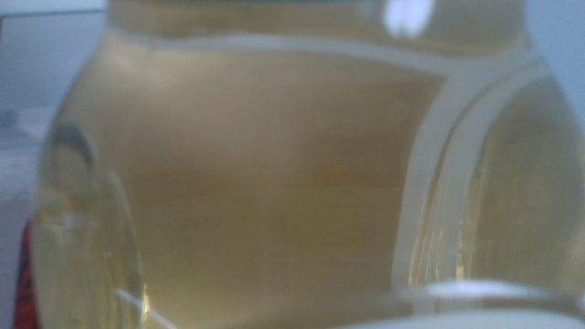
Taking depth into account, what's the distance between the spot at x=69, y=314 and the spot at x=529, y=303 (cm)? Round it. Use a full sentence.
A string stretched from the spot at x=69, y=314 to the spot at x=529, y=303 would measure 21 centimetres.
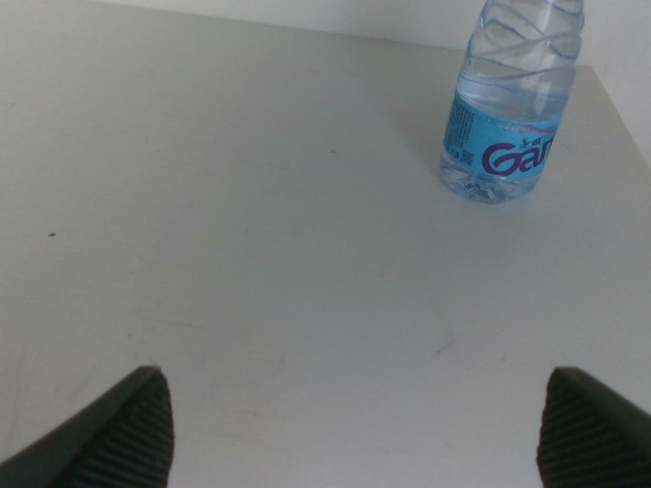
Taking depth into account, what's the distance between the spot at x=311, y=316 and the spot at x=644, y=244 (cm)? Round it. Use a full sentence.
A string stretched from the spot at x=311, y=316 to the spot at x=644, y=244 would measure 22 centimetres.
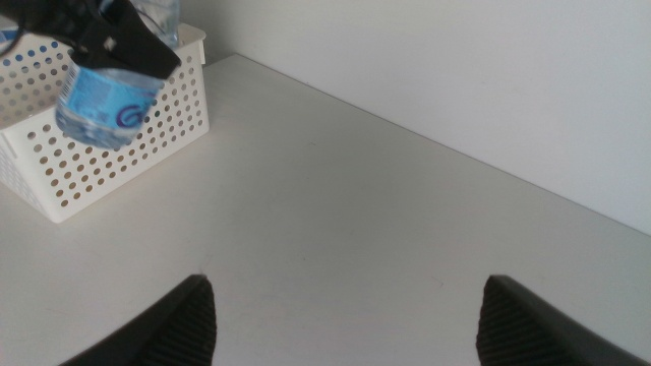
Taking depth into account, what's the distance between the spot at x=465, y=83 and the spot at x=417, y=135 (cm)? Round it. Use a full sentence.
A string stretched from the spot at x=465, y=83 to the spot at x=417, y=135 would measure 12 centimetres.
